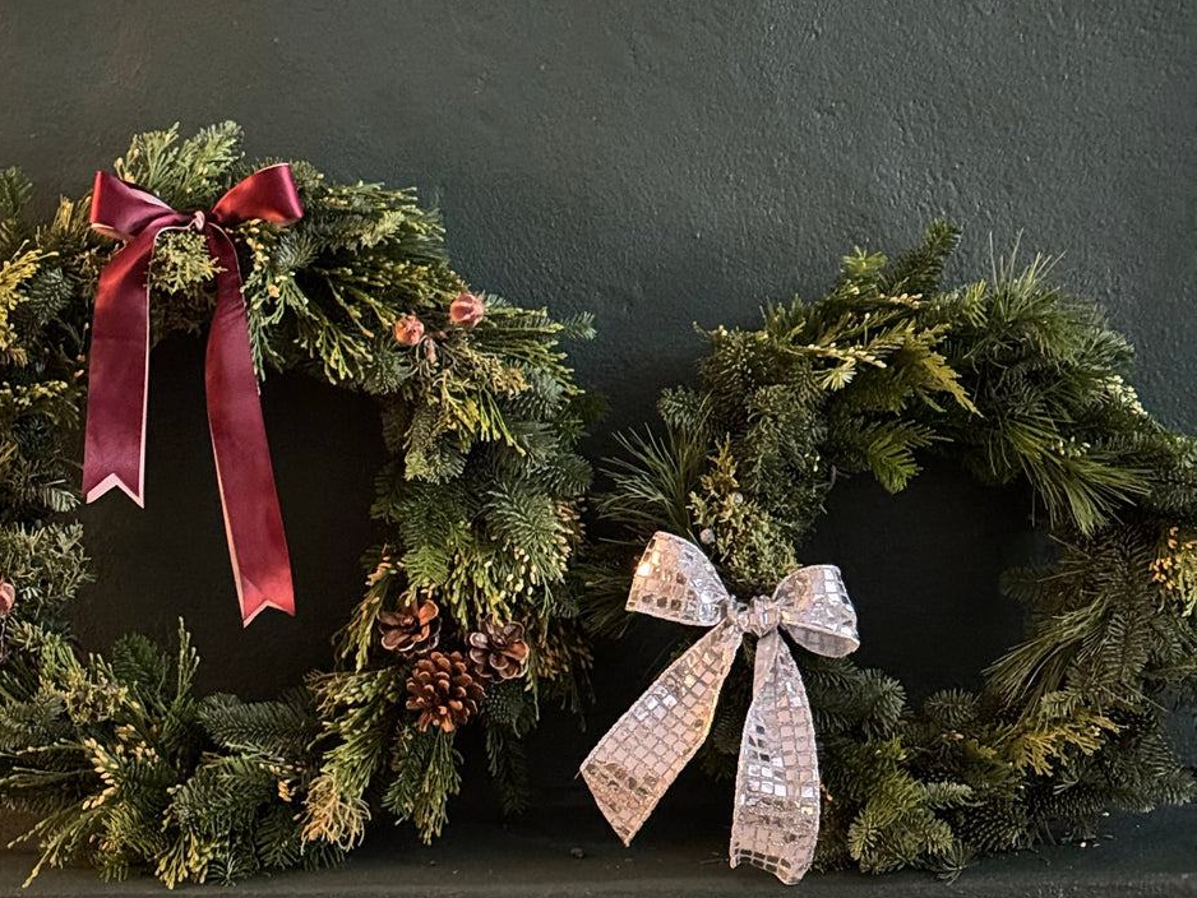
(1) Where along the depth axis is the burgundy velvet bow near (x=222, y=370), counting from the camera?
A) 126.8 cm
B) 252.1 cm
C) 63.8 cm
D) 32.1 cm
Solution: A)
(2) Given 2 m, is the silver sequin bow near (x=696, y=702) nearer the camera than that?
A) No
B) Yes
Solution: B)
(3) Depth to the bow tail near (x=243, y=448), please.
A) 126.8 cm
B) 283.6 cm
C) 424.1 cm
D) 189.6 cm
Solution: A)
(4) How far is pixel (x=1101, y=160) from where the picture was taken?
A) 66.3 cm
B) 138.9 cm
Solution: B)
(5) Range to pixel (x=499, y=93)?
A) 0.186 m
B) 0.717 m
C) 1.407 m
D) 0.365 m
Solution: C)
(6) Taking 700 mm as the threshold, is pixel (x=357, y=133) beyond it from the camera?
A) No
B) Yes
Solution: B)
